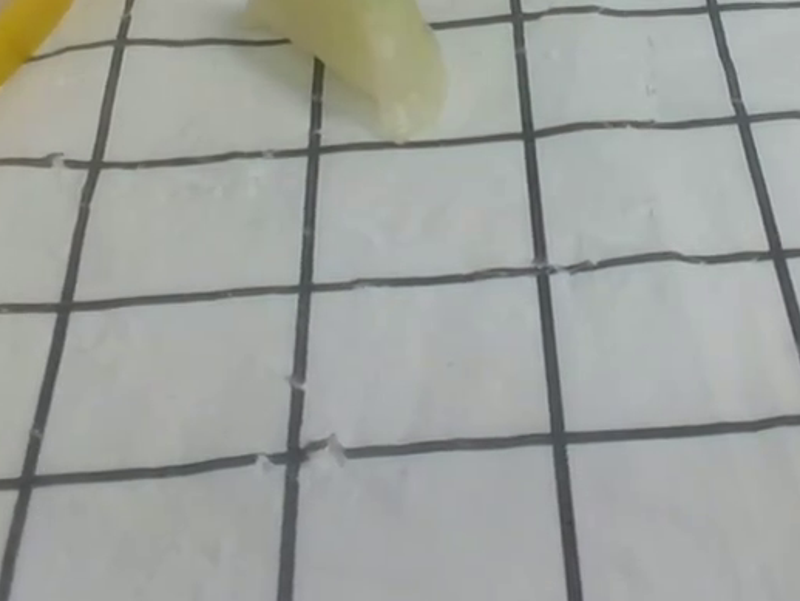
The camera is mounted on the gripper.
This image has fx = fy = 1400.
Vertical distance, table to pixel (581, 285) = 0.0 centimeters
